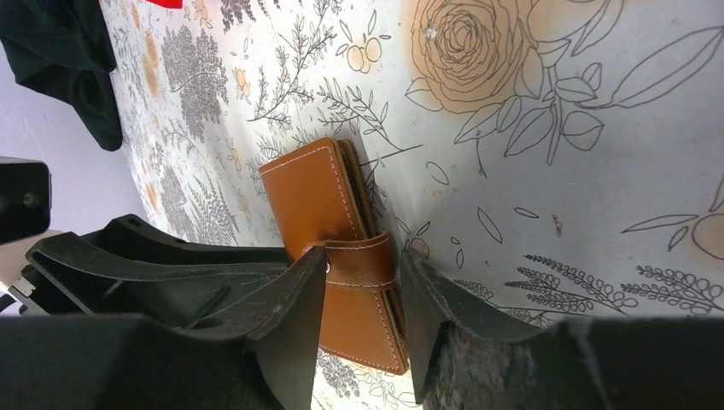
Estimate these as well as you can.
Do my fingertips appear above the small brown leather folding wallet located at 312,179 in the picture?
no

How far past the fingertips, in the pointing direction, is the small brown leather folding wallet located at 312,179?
around 3.0 centimetres

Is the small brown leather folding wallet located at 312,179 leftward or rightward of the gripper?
left

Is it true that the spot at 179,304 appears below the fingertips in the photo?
yes

